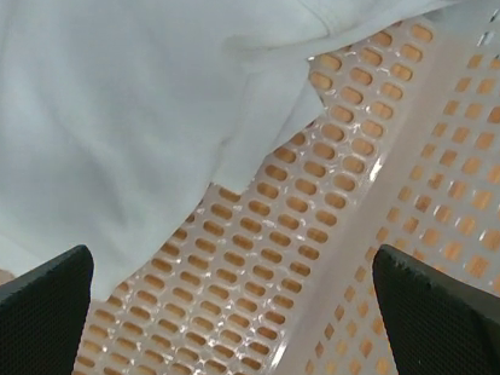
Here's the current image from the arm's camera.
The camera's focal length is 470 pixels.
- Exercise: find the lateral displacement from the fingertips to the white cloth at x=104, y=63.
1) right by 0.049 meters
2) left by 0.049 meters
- 2
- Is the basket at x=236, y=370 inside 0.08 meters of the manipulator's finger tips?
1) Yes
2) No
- 2
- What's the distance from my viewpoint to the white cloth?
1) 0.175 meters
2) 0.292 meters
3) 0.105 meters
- 1
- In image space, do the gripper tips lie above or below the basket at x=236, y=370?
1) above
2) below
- 1
